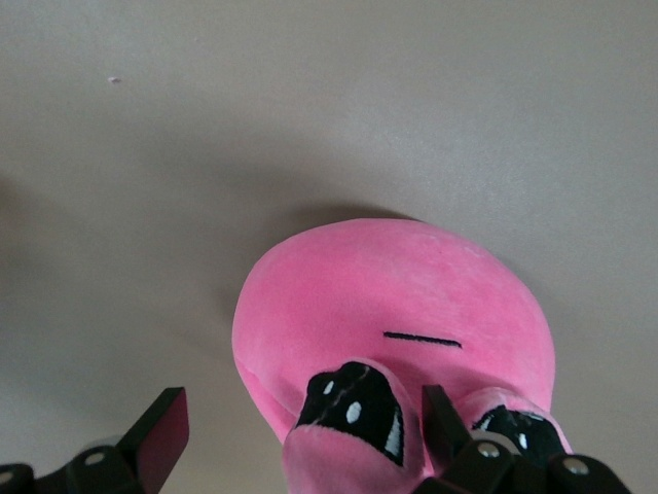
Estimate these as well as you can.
Q1. What is the separation between the fingertips and the pink toy near (401, 298)?
A1. 70 millimetres.

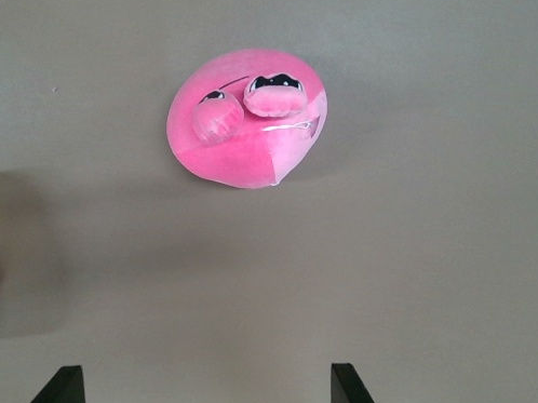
Q2. What is the separation between the fingertips and the pink toy near (249, 113)?
A2. 281 millimetres.

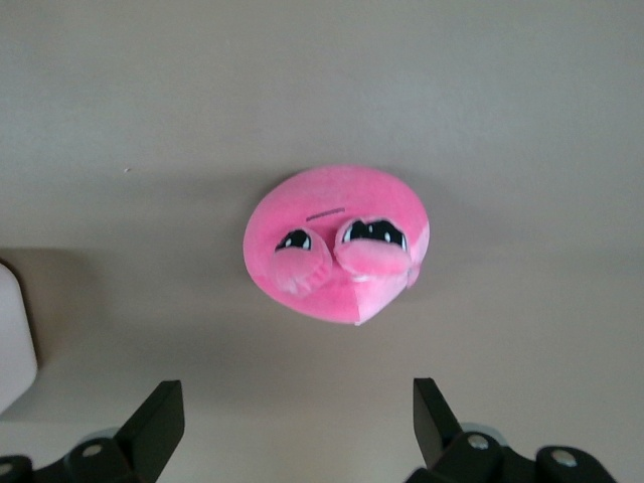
Q3. What is the separation between the fingertips and the pink toy near (336, 240)?
A3. 148 millimetres.

